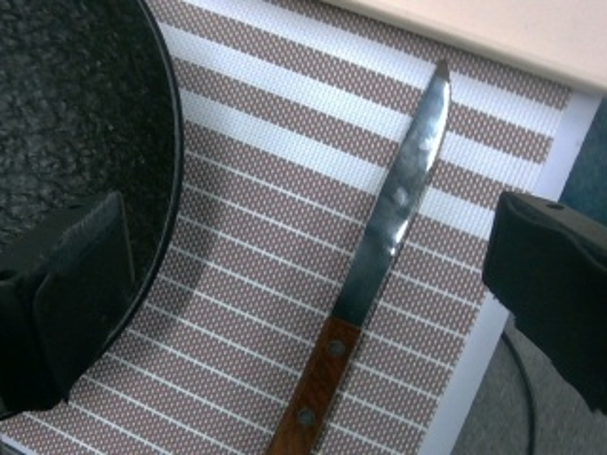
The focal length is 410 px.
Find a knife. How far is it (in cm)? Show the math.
Position in the image: (393, 218)
Edges: (353, 256), (388, 271)
Apparent size = √((388 - 353)² + (271 - 256)²) = 38 px
Real size ≈ 1.4 cm
Depth = focal length · real size / apparent size = 410 · 1.4 / 38 = 15.1 cm
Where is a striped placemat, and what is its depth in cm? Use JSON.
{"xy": [257, 190], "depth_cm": 16.4}
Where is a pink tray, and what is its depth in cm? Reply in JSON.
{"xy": [541, 36], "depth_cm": 15.4}
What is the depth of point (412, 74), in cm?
16.0
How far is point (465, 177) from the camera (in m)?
0.158
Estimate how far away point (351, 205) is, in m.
0.160
